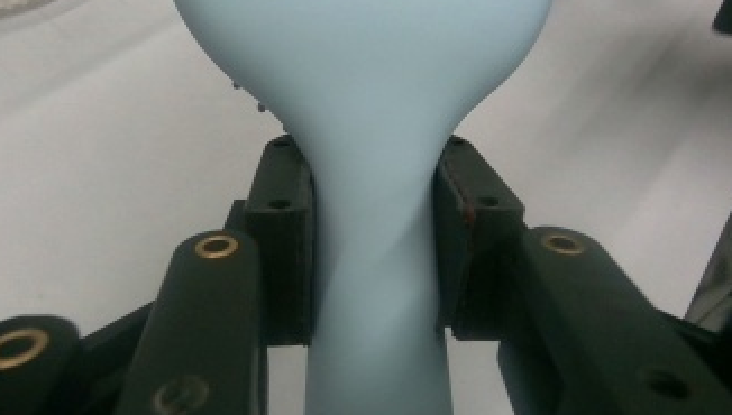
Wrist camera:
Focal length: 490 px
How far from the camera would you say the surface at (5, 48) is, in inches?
7.8 inches
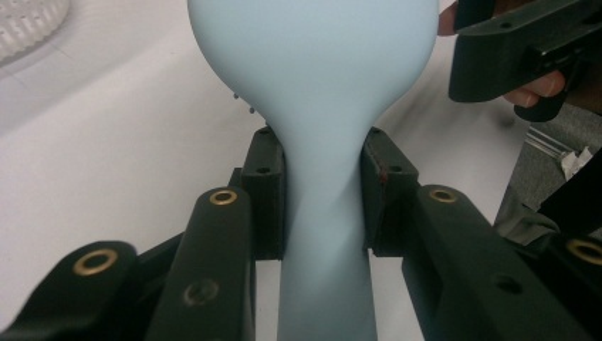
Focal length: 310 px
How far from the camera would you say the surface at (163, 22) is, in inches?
8.9 inches
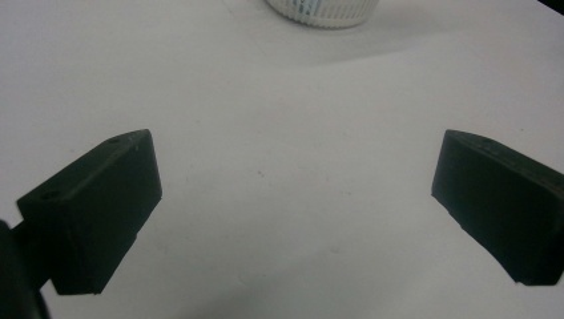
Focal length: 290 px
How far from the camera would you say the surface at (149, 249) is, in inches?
5.4 inches
